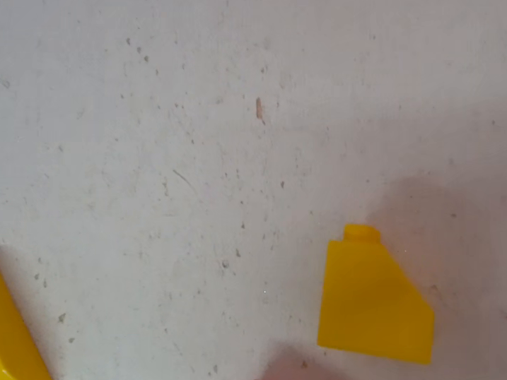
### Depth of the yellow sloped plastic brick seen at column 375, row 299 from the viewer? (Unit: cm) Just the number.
13.5

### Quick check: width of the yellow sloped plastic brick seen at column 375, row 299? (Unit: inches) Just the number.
1.1

